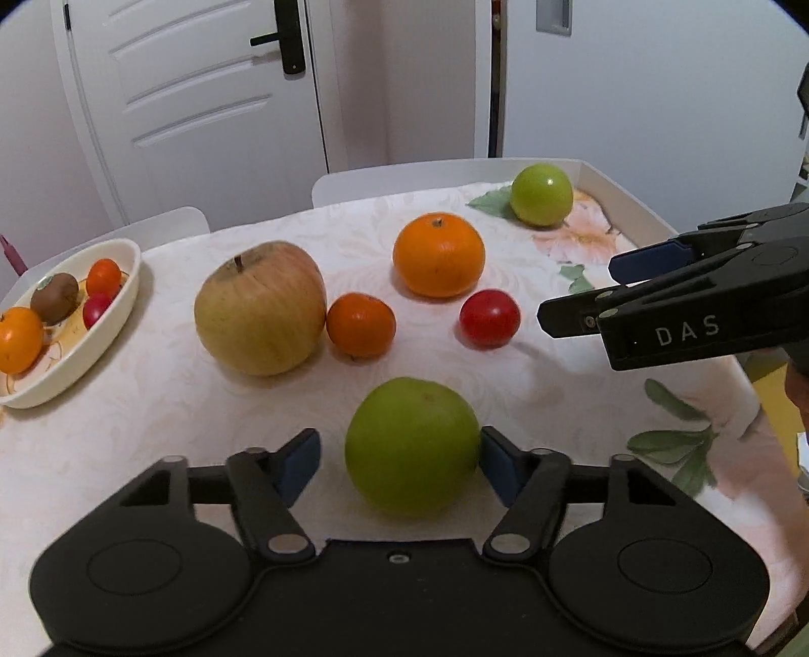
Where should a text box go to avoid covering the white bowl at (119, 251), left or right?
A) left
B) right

B)

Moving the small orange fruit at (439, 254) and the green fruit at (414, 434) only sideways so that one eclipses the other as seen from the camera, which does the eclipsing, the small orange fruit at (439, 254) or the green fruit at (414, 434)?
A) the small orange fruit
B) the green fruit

B)

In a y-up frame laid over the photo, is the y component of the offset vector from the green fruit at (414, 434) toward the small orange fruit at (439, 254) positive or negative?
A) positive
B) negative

A)

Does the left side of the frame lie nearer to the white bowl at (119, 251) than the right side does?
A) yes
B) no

A)

